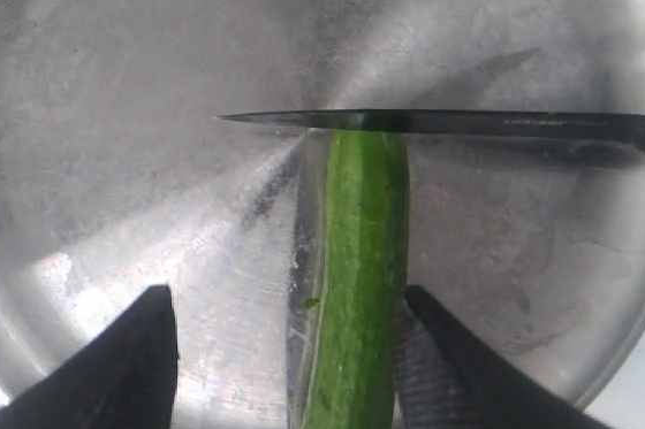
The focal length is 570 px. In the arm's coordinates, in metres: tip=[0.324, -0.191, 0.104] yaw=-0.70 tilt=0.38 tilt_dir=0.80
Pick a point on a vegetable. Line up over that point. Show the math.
Vegetable: pixel (356, 306)
Where the gripper would land: (277, 270)
Error right in the image ≈ 0.021 m
Error up in the image ≈ -0.003 m
Image right, in the arm's axes = (cos(yaw), sin(yaw)) = (cos(-0.70), sin(-0.70)) = (0.765, -0.644)
Image up, in the arm's axes = (-sin(yaw), cos(yaw)) = (0.644, 0.765)
Move = error right × image right + error up × image up = 0.021 × (0.765, -0.644) + (-0.003) × (0.644, 0.765) = (0.014, -0.016) m
New position = tip + move = (0.324, -0.191) + (0.014, -0.016) = (0.338, -0.207) m
Distance to move = √(0.014² + (-0.016)²) = 0.021 m
Already lined up (within 0.02 m)? 0.021 ≥ 0.02, so no
